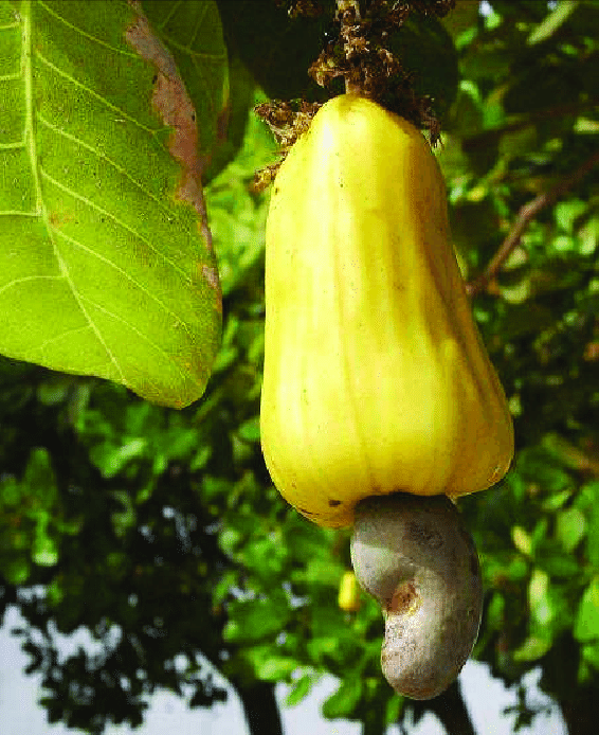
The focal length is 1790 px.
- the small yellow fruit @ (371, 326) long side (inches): 2.8
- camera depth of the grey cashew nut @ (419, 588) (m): 0.307
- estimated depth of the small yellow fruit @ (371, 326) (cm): 31.6
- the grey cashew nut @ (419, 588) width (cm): 1.9
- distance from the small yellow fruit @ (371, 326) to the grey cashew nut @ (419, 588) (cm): 4.7
